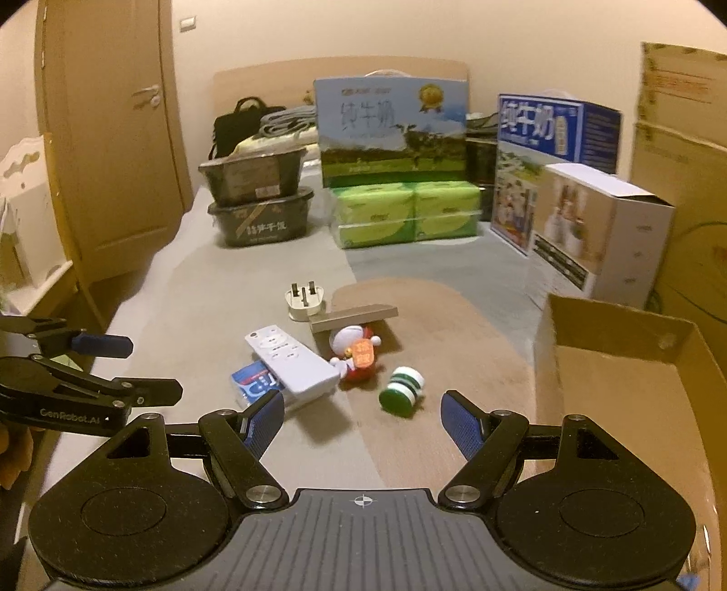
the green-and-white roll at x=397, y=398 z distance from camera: 0.27 m.
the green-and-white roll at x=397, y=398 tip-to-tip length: 0.04 m.
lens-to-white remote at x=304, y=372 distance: 0.25 m.
